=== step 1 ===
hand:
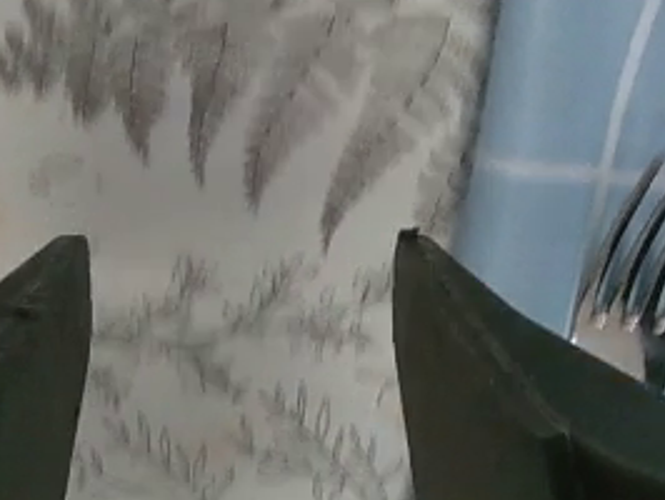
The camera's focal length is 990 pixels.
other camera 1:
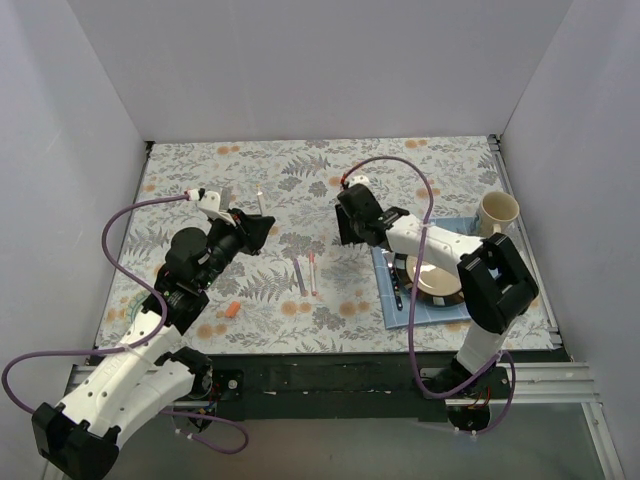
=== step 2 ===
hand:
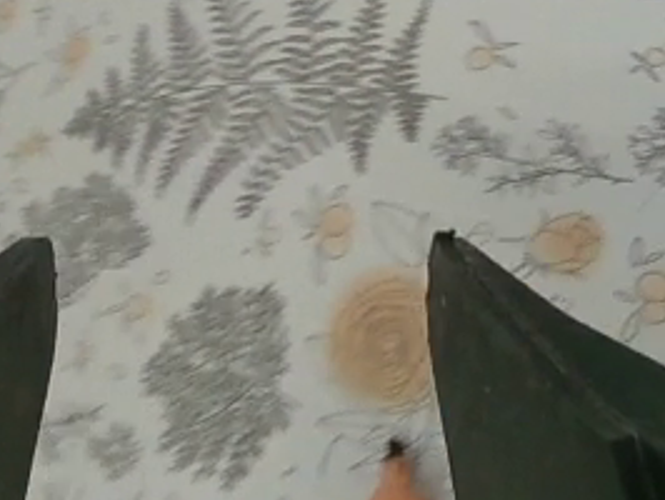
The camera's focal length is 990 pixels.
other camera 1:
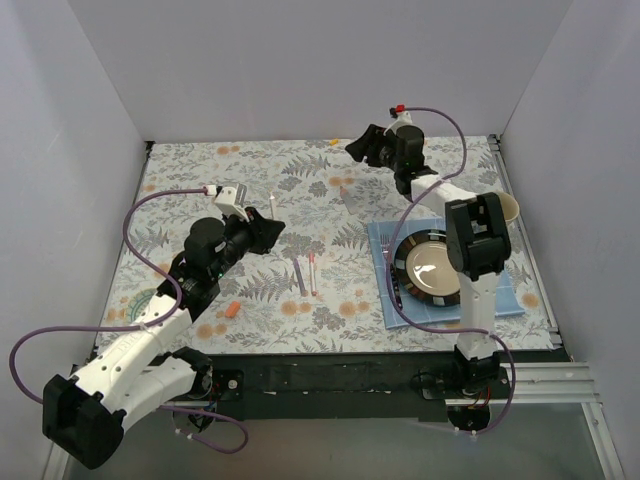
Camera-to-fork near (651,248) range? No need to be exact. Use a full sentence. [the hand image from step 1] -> The photo places the fork near (651,248) at a depth of 22 cm.
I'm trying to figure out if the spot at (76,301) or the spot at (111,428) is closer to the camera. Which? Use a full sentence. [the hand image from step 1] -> Of the spot at (76,301) and the spot at (111,428), the one in front from the camera's view is the spot at (76,301).
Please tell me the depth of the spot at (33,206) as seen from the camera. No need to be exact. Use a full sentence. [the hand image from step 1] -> In camera coordinates, the spot at (33,206) has a depth of 21 cm.
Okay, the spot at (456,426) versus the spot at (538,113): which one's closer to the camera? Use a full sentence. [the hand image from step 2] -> Of the spot at (456,426) and the spot at (538,113), nearest the camera position is the spot at (456,426).
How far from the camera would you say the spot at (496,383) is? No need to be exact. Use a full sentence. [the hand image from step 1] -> The distance between the lens and the spot at (496,383) is 9 cm.
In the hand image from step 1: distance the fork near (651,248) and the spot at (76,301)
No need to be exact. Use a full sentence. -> From the fork near (651,248) to the spot at (76,301) it is 13 cm.
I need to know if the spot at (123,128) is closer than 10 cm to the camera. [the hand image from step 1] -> No.
